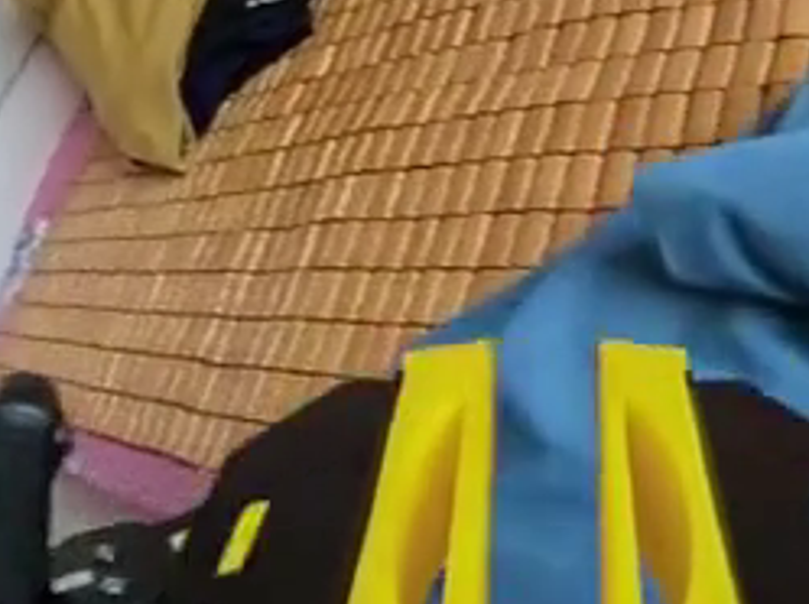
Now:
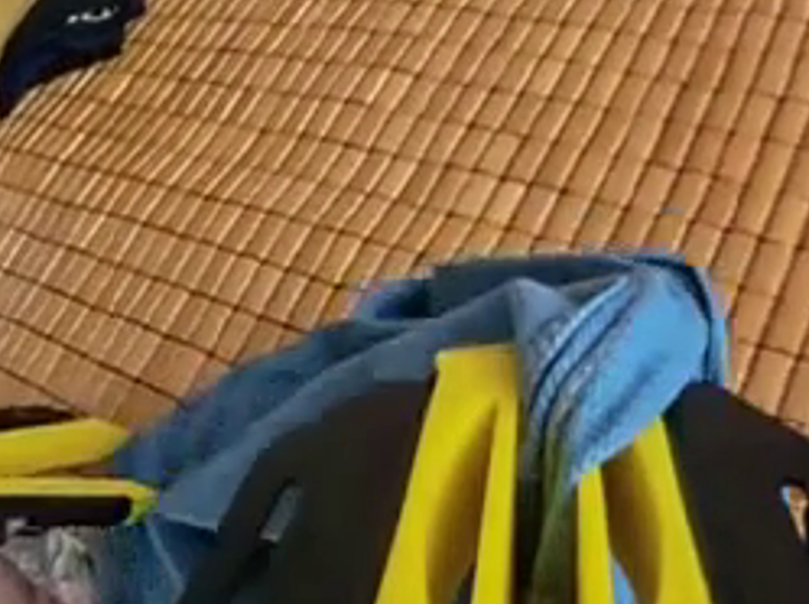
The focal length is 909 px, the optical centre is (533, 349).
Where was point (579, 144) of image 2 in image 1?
out of view
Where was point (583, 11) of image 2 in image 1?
out of view
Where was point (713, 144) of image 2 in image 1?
out of view
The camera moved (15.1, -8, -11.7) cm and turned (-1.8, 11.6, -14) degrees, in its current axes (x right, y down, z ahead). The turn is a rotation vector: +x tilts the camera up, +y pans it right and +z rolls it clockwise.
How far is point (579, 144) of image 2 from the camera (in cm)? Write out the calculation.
Same point in image 1: out of view, so can't triangulate
Depth ≈ 67.5 cm
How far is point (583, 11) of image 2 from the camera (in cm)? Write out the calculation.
Same point in image 1: out of view, so can't triangulate
Depth ≈ 74.6 cm
